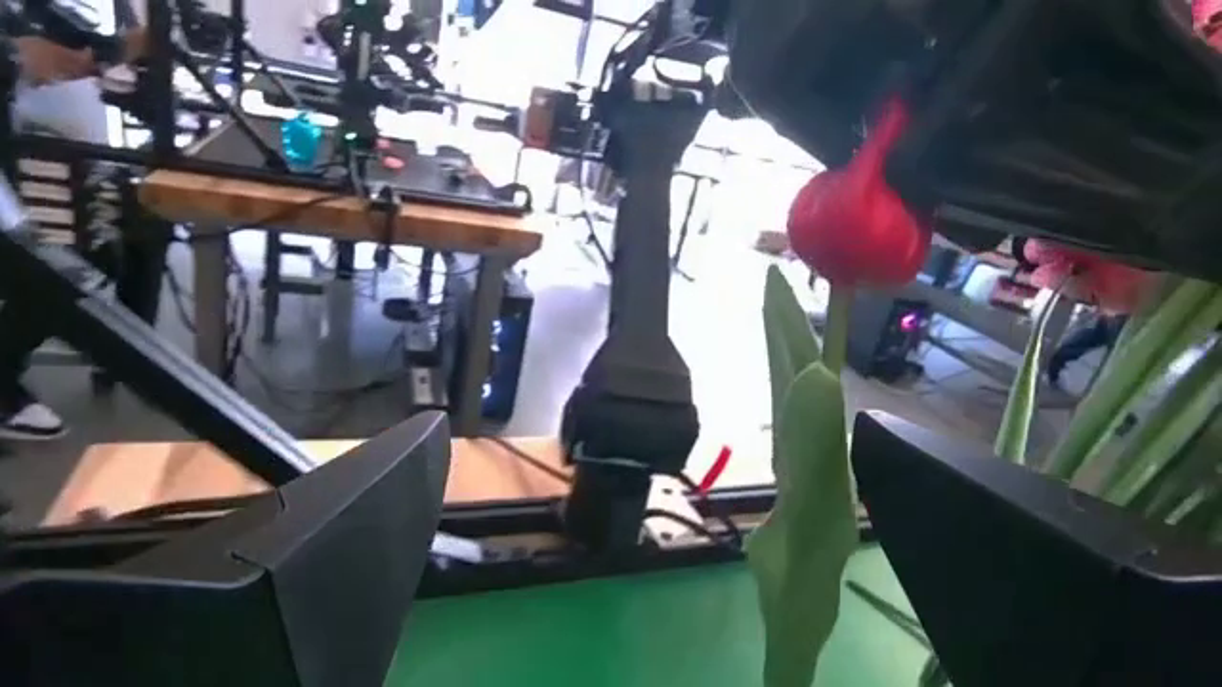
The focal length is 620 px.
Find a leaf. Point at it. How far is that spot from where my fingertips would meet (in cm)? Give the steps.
Where the fingertips would meet: at (669, 444), depth ≈ 10.9 cm
Leaf: at (804, 542), depth ≈ 12.4 cm
Forward = object depth - fingertip depth = 12.4 - 10.9 = 1.5 cm
Right of the fingertips ≈ 2.9 cm
Down from the fingertips ≈ 2.2 cm
Straight-line distance = √(forward² + right² + down²) = √(1.5² + 2.9² + 2.2²) = 3.9 cm
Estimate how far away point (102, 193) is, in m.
1.239
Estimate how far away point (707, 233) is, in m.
4.620
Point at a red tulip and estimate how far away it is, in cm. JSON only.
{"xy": [860, 237], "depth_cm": 12.1}
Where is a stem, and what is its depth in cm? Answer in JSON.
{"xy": [842, 292], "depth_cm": 12.9}
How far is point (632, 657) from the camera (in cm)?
39.8
